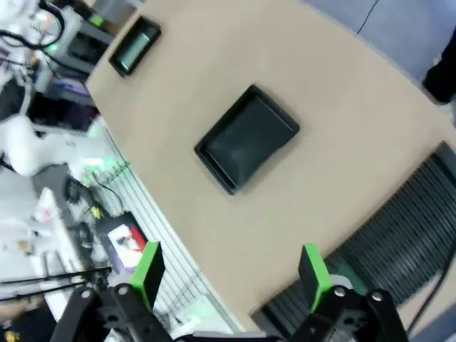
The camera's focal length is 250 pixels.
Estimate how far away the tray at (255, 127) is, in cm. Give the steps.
True size ≈ 12.4 cm
Opposite edges: (221, 117), (264, 159)
Size in pixels = √((264 − 221)² + (159 − 117)²) = 60 px
Distance from the camera = focal length × true size / size in pixels = 250 × 12.4 / 60 = 51.7 cm
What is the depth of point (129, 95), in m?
0.694
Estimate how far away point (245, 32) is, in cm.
53.3
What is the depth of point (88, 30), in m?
1.409
